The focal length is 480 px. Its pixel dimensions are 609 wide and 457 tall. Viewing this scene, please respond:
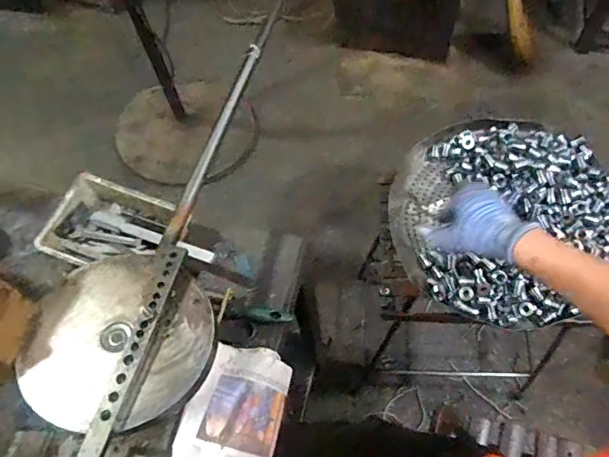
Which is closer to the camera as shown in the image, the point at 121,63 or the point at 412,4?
the point at 412,4

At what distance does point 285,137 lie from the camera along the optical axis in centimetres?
239.9

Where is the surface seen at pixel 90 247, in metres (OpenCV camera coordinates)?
(-0.289, 0.032, 0.712)

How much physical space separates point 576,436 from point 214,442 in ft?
3.62

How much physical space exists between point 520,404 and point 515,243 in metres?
0.98

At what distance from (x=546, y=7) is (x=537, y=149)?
1.73 meters

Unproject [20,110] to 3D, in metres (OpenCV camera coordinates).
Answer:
(-1.186, -0.484, 2.322)

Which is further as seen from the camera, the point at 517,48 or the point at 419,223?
the point at 517,48

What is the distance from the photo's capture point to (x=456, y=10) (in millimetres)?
1822

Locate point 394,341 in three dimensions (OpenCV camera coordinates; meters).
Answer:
(0.275, 0.342, 1.386)

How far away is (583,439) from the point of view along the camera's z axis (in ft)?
3.85

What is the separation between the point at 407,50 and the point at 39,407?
190.6 centimetres

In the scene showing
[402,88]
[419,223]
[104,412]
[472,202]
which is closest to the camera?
[104,412]

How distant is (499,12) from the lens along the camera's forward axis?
1739 mm

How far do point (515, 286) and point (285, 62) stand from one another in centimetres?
178.4

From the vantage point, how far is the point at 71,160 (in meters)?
2.41

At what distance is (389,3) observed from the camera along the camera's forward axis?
6.245 ft

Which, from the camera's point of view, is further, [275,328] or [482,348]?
[482,348]

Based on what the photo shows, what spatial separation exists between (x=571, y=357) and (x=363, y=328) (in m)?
0.58

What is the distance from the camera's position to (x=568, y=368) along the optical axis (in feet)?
3.90

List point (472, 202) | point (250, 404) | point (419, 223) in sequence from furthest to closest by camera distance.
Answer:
point (419, 223) → point (250, 404) → point (472, 202)

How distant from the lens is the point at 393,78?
2.10 m

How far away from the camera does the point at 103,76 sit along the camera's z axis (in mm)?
2372
